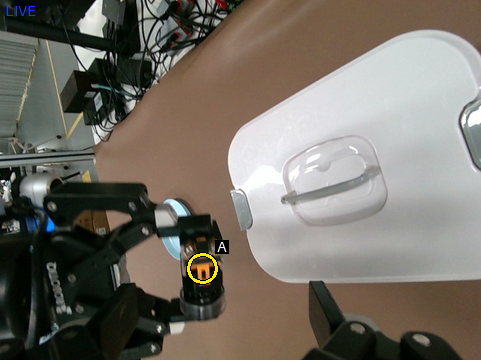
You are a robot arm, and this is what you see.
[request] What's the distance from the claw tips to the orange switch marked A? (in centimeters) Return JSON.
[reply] {"result_cm": 5}
